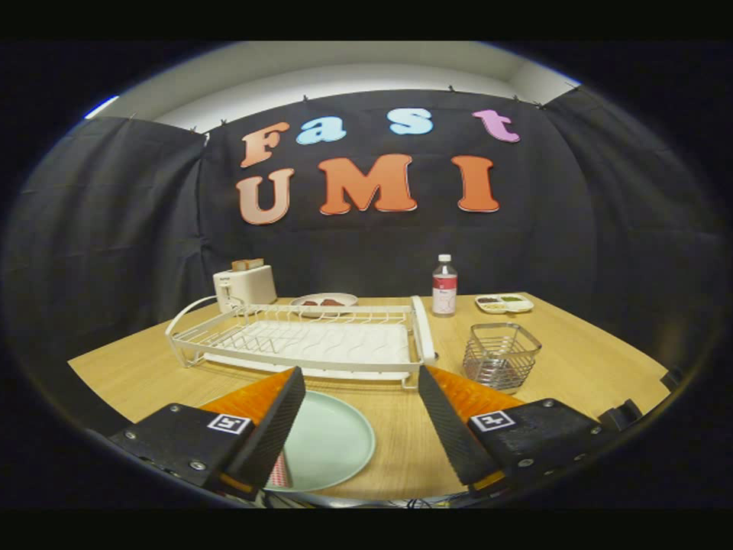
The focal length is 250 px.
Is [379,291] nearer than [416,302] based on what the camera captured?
No

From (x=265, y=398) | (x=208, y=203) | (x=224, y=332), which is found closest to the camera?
(x=265, y=398)

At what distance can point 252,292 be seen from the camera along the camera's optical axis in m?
0.667

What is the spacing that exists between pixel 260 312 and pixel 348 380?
45.8 centimetres

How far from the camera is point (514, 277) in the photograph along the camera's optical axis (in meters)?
0.792

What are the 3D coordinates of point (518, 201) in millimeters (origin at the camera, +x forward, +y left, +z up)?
(751, -551, 310)

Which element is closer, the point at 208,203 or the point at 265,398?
the point at 265,398

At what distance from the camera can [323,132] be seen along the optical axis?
85.0 centimetres

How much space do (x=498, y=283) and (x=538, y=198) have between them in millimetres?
409

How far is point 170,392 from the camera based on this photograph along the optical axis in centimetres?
24.9

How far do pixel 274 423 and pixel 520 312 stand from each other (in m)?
0.682

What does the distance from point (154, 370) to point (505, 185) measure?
3.783 ft

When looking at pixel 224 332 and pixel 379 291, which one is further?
pixel 379 291

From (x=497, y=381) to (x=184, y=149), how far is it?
1499 millimetres

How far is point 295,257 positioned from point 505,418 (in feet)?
3.041

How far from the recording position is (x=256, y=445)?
6.1 centimetres

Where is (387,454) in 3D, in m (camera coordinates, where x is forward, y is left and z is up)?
(0.175, -0.023, -0.192)

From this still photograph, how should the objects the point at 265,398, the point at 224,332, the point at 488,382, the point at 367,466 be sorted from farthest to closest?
the point at 224,332 > the point at 488,382 > the point at 367,466 > the point at 265,398

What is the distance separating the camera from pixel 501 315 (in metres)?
0.580

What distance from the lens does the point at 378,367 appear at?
28.8cm

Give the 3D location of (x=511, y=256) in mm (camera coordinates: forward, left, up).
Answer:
(785, -516, 81)

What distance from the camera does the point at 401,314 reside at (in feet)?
2.056

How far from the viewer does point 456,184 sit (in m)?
0.786
